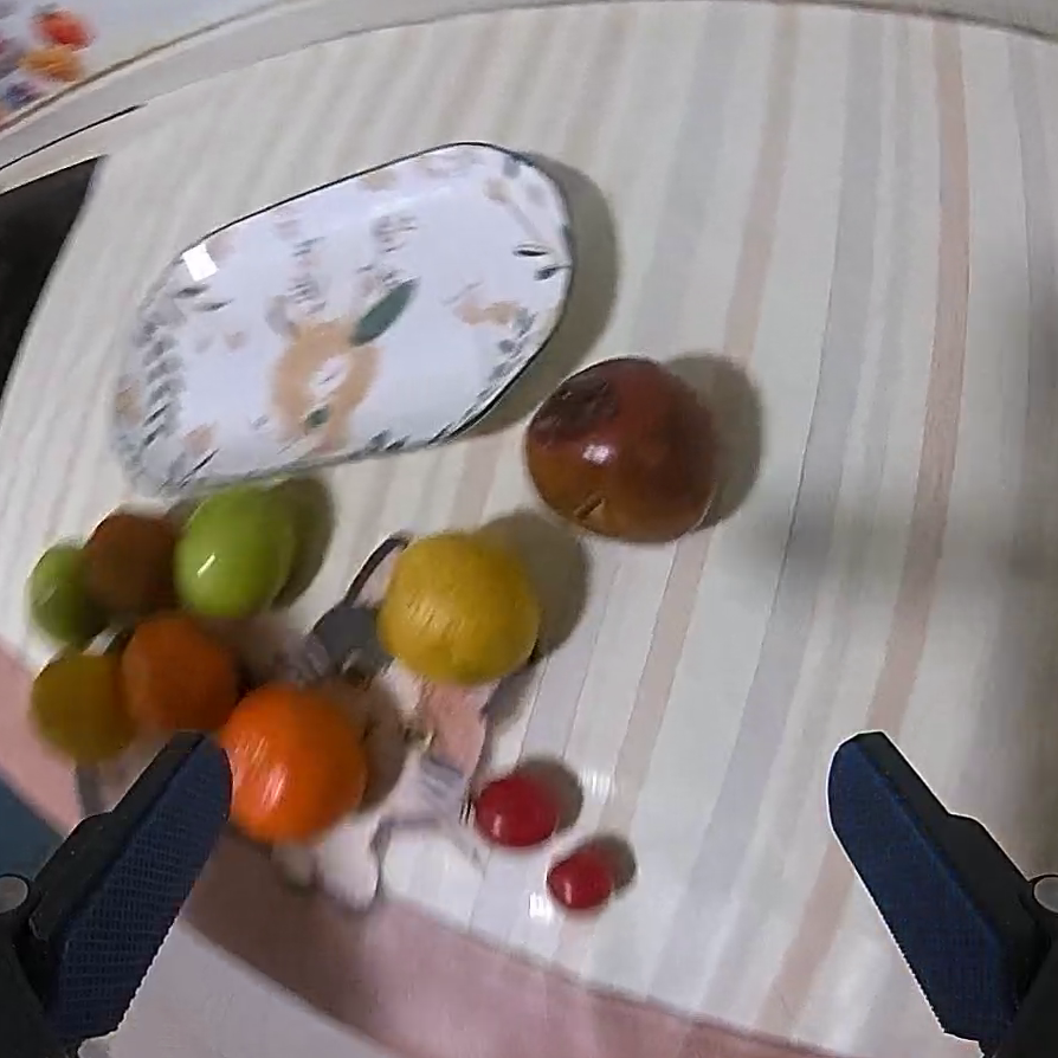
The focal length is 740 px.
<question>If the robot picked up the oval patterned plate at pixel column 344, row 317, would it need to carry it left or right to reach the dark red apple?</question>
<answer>Right.</answer>
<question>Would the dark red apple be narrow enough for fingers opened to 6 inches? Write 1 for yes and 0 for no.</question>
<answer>1</answer>
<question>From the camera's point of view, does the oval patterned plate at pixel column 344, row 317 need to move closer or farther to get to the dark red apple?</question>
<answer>Closer.</answer>
